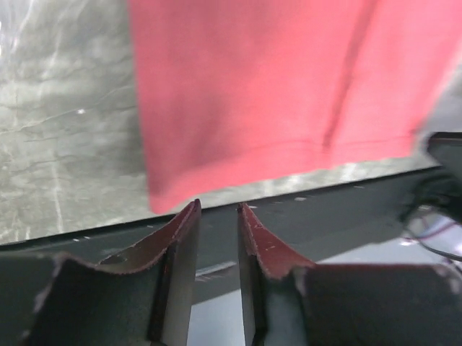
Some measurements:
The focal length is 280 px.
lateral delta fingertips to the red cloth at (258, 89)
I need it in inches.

1in right

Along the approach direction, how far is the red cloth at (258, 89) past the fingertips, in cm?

Roughly 7cm

